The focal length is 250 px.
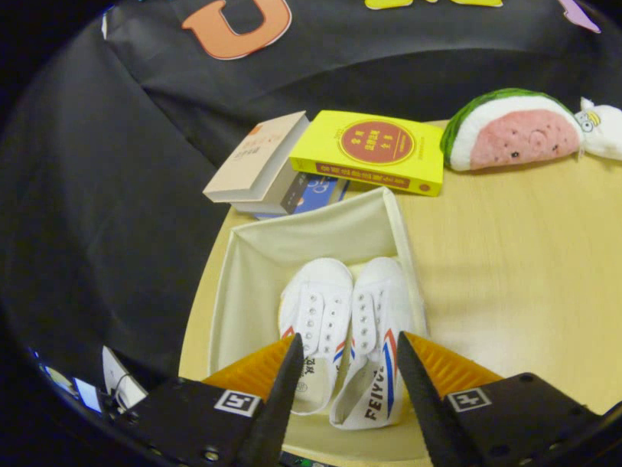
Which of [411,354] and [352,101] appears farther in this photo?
[352,101]

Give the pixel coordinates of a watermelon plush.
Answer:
(516, 131)

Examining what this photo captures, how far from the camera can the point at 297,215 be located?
257mm

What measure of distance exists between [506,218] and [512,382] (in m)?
0.35

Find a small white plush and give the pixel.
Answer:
(611, 131)

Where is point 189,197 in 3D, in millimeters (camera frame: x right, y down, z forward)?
(-473, -153, 855)

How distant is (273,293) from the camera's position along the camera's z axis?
1.053 ft

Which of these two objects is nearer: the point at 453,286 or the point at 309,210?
the point at 453,286

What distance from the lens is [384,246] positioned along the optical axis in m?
0.28

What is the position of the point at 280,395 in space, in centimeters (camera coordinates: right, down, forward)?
(-1.7, 7.7, 8.1)

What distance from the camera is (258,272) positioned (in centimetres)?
30.4

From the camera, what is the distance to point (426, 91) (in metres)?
0.49

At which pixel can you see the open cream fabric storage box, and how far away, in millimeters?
(255, 255), 307 millimeters

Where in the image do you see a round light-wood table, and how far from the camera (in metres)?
(546, 255), 0.229 metres

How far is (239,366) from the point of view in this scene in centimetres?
10.1

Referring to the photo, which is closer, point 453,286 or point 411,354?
point 411,354

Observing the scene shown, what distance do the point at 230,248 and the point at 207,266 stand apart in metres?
0.33

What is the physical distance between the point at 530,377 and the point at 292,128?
0.58 meters

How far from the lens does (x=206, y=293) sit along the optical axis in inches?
19.73

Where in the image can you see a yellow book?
(372,150)

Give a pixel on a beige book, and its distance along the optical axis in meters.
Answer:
[255, 158], 0.490 meters

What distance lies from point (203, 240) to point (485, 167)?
0.96 m

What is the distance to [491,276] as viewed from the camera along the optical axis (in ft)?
0.87
